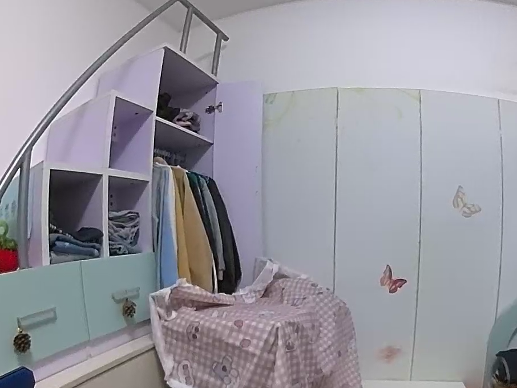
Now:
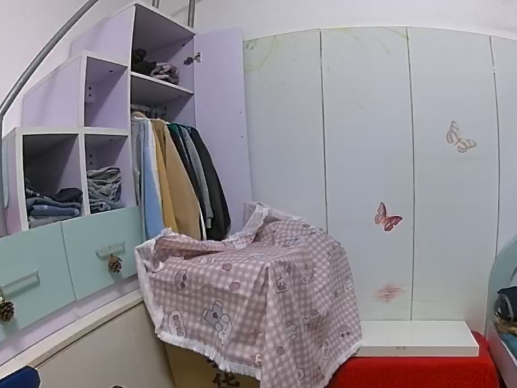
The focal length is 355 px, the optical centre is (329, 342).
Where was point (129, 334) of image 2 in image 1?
[139, 378]
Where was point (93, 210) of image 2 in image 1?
[111, 252]
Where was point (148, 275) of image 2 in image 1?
[161, 323]
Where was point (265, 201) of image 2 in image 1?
[276, 257]
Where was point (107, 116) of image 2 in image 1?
[130, 158]
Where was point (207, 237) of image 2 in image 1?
[218, 289]
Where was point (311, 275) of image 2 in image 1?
[317, 335]
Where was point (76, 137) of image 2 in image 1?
[100, 177]
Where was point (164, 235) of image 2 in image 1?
[179, 285]
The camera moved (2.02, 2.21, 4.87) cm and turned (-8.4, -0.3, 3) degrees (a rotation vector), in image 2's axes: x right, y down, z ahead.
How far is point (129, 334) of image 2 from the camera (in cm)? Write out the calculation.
Match in image 1: (139, 378)
Lens distortion: too large to triangulate
Depth by eye ≈ 96.2 cm
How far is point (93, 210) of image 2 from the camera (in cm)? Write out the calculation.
Match in image 1: (111, 252)
Lens distortion: too large to triangulate
Depth by eye ≈ 89.5 cm
